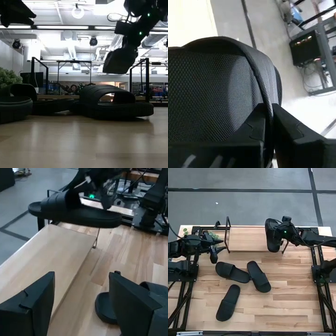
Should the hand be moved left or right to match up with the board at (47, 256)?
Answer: left
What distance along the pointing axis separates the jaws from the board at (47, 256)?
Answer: 34.0 cm
